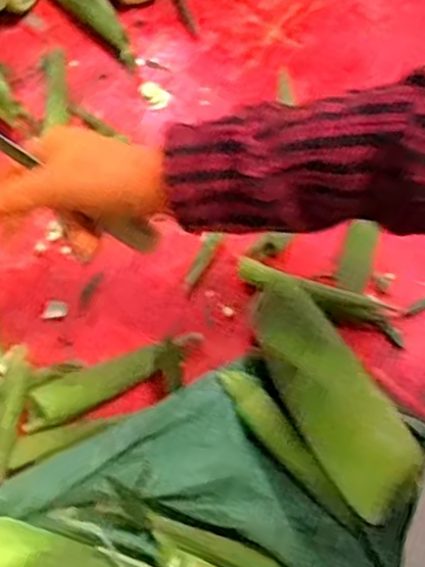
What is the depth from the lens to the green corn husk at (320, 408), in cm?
57.3
